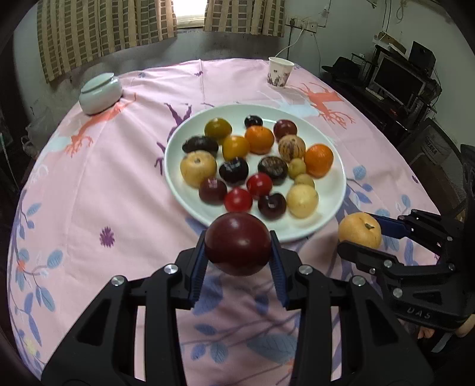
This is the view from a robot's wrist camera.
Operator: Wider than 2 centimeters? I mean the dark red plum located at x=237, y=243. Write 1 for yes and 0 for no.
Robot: 1
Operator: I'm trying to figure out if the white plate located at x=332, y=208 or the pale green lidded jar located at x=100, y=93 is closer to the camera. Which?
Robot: The white plate is in front.
